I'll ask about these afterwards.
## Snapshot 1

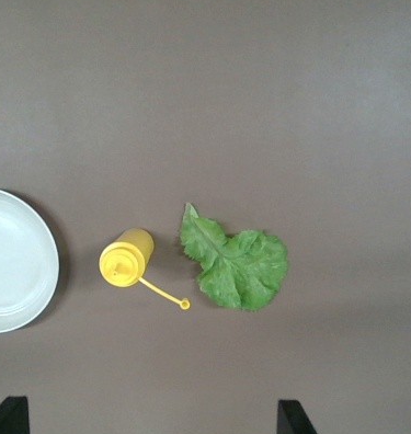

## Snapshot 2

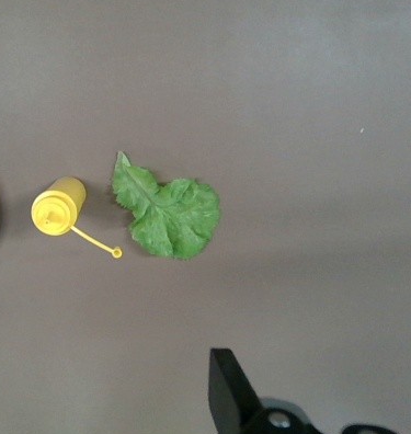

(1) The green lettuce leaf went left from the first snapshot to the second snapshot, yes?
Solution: Yes.
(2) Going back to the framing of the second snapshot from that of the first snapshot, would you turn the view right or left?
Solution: Right.
